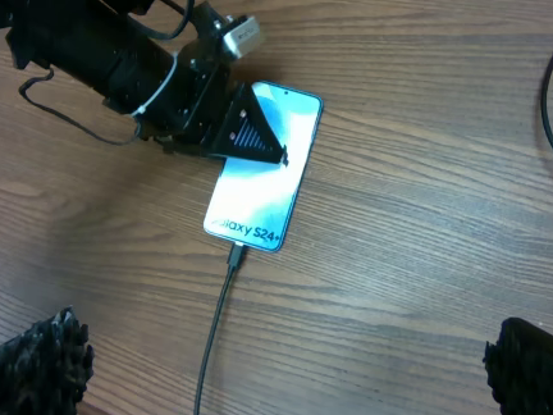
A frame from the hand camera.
(1) Tell me how far the end effector's fingertips are from the phone @ x=256, y=186. A rough figure will do.
Solution: 32 centimetres, roughly.
